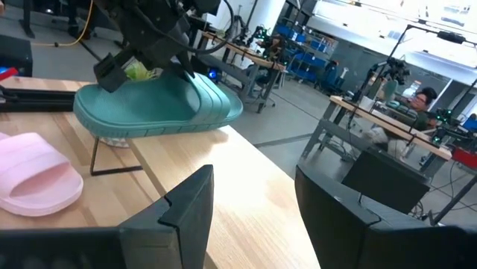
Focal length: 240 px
In this view, are the fingertips located to the left of the nearer-to-shelf pink slide @ (40, 178)? Answer: No
To move the nearer-to-shelf pink slide @ (40, 178) onto the spot where the teal slide @ (165, 104) is, which way and how far in camera left/right, up/down and forward/back? A rough figure will do. Answer: 17 cm to the right / 11 cm up / 3 cm forward
